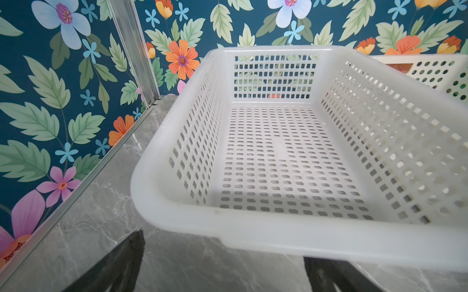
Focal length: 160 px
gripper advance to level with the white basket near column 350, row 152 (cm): 14.9
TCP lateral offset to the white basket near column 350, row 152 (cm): right by 18.3
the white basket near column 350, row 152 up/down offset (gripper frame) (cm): down by 2.8
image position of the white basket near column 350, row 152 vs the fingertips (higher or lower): higher
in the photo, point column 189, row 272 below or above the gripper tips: below
